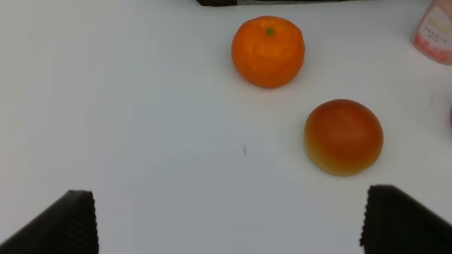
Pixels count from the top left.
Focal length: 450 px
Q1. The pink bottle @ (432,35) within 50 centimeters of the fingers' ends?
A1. yes

